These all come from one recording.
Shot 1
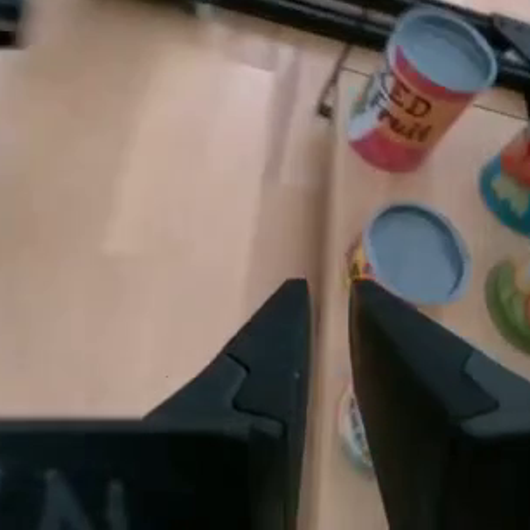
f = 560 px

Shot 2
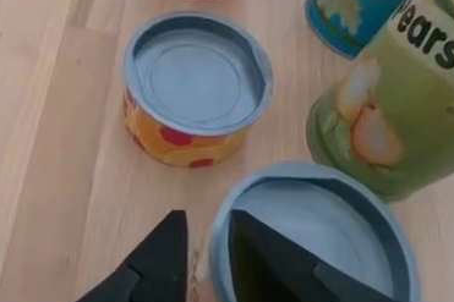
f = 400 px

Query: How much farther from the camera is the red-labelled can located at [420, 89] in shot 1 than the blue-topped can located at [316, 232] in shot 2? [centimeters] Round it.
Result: 19
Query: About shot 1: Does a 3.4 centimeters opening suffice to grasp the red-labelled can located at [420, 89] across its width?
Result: no
